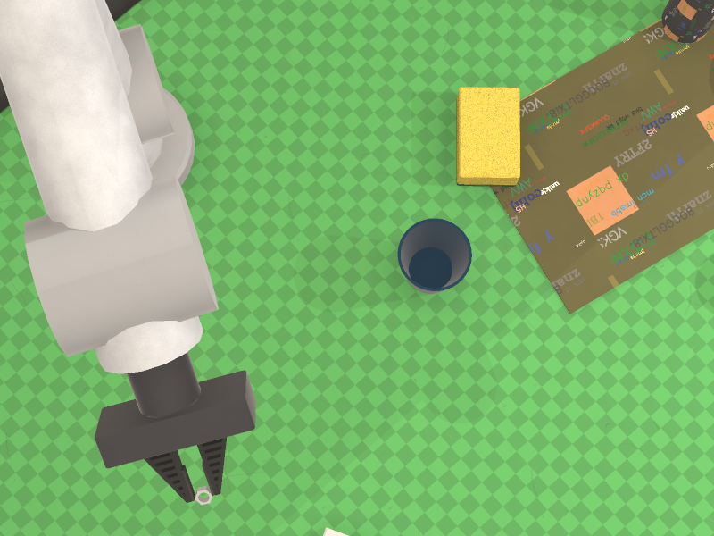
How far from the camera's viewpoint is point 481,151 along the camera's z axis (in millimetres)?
1416

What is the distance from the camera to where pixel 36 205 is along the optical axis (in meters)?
1.446

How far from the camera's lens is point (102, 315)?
3.222 ft

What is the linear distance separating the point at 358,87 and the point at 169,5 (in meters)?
0.228

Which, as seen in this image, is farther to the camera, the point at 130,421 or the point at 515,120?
the point at 515,120

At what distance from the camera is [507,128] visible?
1.421 metres

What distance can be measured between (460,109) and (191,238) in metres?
0.524

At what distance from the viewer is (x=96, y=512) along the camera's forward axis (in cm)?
138.5

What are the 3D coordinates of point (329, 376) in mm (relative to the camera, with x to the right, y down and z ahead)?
(-28, 113, 1412)

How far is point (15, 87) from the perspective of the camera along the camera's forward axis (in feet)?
3.199

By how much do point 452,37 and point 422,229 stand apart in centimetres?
24.0

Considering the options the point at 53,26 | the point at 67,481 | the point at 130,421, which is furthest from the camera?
the point at 67,481

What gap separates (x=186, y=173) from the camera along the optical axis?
143.8cm

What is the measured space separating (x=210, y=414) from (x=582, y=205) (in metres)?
0.564

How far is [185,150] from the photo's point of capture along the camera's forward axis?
4.665 ft

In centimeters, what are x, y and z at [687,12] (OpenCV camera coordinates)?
(34.3, -26.4, 140.5)

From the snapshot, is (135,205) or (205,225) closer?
(135,205)
